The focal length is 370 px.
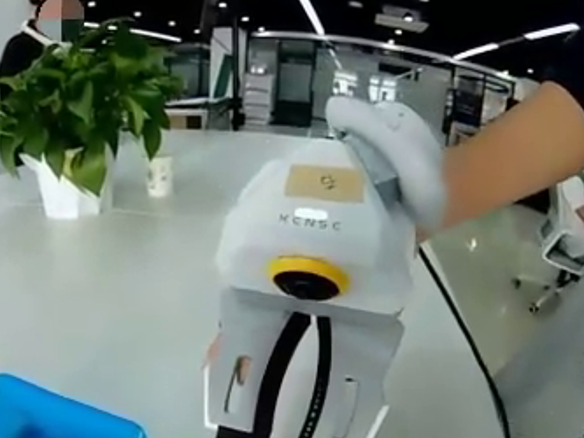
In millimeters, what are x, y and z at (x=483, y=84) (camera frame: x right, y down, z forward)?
(3212, -2357, 5348)

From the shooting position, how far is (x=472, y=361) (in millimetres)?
323

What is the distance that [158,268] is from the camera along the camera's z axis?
1.416ft

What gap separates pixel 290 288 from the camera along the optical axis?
0.408 feet

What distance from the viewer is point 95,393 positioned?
234mm

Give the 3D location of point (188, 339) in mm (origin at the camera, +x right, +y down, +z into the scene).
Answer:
(-94, 108, 315)

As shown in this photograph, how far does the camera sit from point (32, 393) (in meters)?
0.167

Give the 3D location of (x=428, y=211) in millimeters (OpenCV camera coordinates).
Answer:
(48, -4, 125)

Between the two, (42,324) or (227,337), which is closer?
(227,337)

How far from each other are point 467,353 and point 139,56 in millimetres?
609

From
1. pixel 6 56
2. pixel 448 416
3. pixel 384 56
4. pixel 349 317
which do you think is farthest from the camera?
pixel 384 56

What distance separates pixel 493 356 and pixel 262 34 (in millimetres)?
5616

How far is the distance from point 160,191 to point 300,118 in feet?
18.120

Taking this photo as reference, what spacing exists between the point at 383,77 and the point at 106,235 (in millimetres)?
5907

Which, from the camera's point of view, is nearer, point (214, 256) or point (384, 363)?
point (384, 363)

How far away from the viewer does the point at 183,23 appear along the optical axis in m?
4.746

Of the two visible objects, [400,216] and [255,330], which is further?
[255,330]

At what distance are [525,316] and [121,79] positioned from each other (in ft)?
7.938

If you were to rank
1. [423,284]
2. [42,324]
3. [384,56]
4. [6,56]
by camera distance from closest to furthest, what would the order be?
[42,324]
[423,284]
[6,56]
[384,56]

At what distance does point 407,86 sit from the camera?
18.437ft

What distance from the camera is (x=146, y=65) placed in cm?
52.2

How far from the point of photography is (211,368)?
0.505 feet

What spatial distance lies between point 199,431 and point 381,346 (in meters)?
0.154
